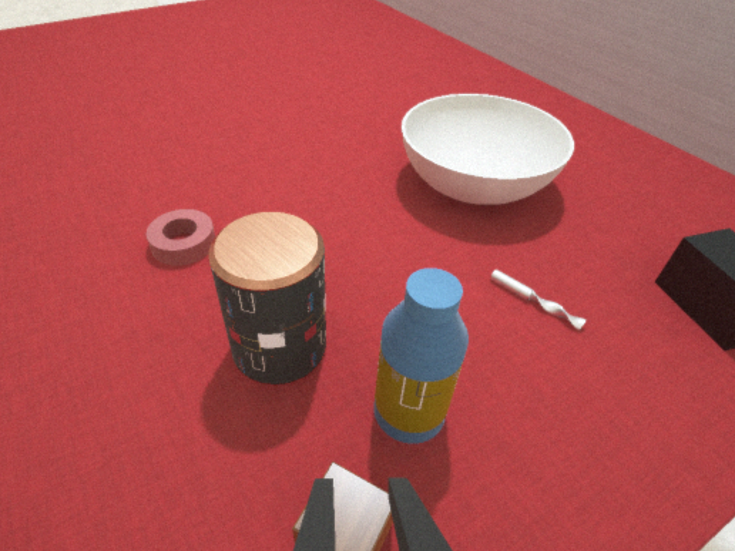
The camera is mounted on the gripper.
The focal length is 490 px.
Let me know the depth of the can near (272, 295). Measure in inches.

about 11.7 in

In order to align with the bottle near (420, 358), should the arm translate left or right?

right

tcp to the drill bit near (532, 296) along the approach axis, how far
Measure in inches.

about 11.2 in

